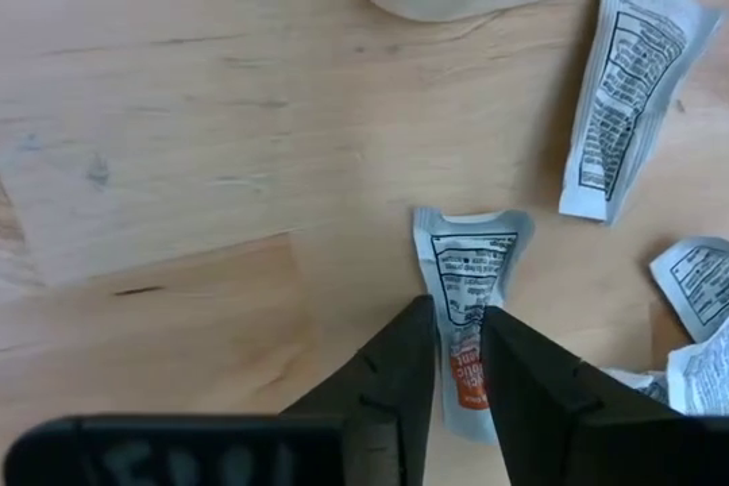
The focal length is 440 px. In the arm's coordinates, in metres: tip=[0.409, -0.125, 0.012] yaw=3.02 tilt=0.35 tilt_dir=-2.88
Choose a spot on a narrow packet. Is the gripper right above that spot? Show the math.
Narrow packet: at (469, 263)
Where the gripper would land: (451, 323)
Gap right in the image ~ 0.004 m
Gap up in the image ~ 0.015 m
Image right, in the arm's axes = (cos(yaw), sin(yaw)) = (cos(3.02), sin(3.02)) = (-0.993, 0.121)
Image up, in the arm's axes = (-sin(yaw), cos(yaw)) = (-0.121, -0.993)
Move = gap right * image right + gap up * image up = 0.004 * (-0.993, 0.121) + 0.015 * (-0.121, -0.993) = (-0.006, -0.014) m
New position = tip + move = (0.409, -0.125) + (-0.006, -0.014) = (0.403, -0.139) m
Distance to move = sqrt((-0.006)**2 + (-0.014)**2) = 0.015 m
Lined up (within 0.02 m)? 0.015 < 0.02, so yes
